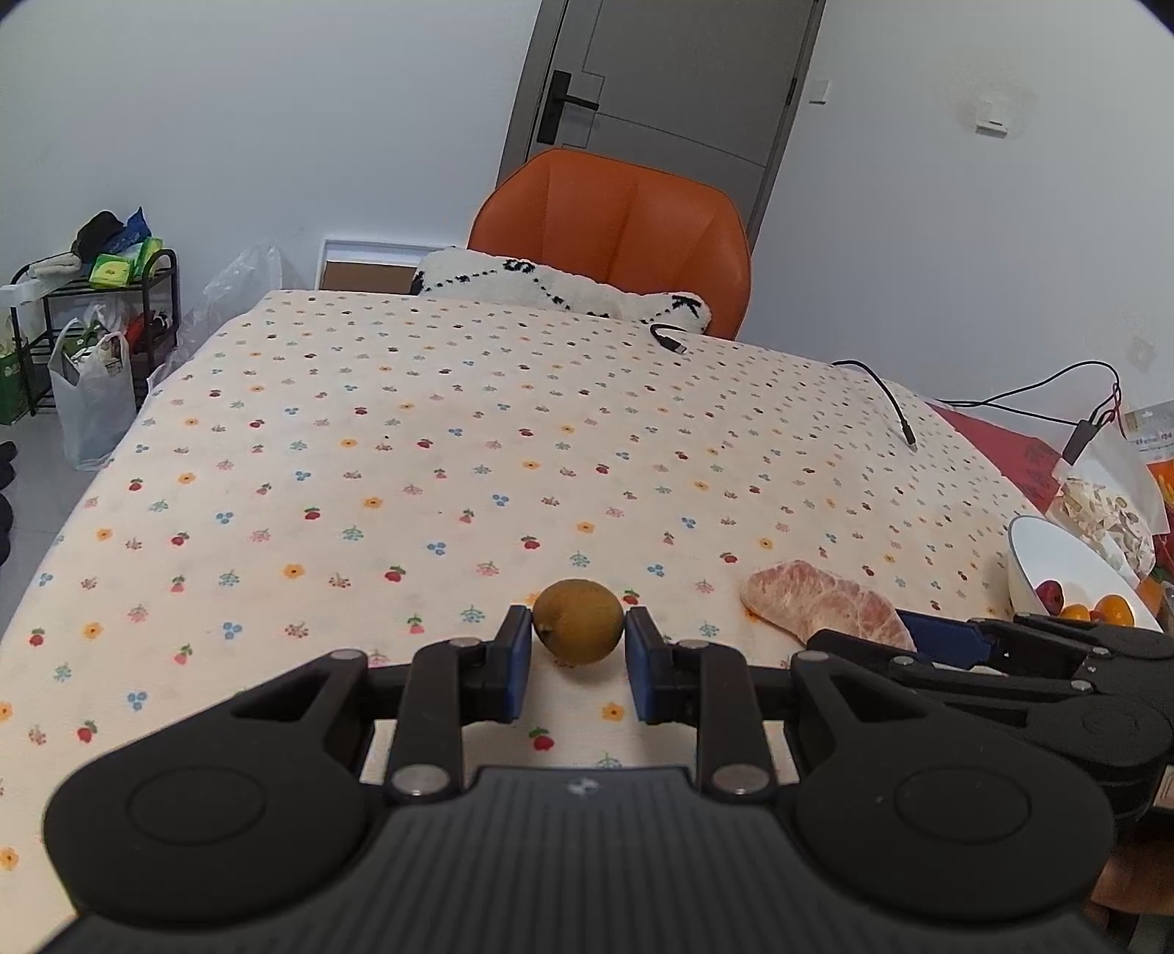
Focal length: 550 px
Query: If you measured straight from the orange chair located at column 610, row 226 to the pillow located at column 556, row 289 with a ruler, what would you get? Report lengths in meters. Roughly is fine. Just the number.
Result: 0.19
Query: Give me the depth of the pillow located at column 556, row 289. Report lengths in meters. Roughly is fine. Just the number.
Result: 0.82
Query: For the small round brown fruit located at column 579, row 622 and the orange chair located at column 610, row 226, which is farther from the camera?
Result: orange chair
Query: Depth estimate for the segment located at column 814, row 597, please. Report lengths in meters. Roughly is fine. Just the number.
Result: 0.21
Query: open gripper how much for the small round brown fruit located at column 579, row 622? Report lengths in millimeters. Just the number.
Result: 26
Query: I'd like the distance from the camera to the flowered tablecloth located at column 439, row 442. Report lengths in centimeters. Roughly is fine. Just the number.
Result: 27
